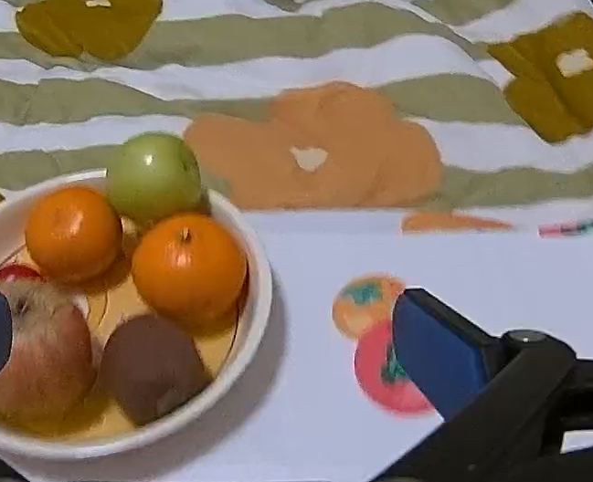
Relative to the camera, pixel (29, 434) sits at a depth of 0.323 m.
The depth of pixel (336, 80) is 0.810 m.
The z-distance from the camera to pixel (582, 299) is 0.384 m.
